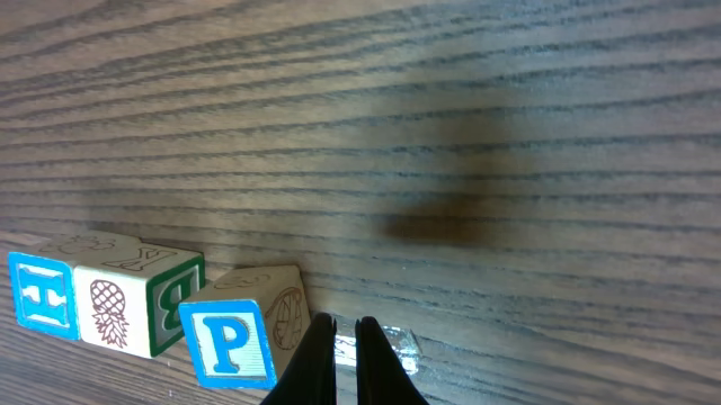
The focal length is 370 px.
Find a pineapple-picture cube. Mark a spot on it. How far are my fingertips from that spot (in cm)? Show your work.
Where the fingertips would meet: at (356, 335), depth ~ 9.5 cm
Pineapple-picture cube: at (133, 285), depth ~ 11.9 cm
Ahead = object depth - fingertip depth = 11.9 - 9.5 = 2.4 cm
Right of the fingertips ~ -7.3 cm
Down from the fingertips ~ -0.7 cm
Total distance = sqrt(ahead**2 + right**2 + down**2) = sqrt(2.4**2 + (-7.3)**2 + (-0.7)**2) = 7.7 cm
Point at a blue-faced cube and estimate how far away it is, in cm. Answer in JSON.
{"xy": [246, 316], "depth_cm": 11.0}
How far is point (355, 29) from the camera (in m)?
0.115
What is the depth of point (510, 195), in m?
0.112
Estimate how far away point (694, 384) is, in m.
0.108
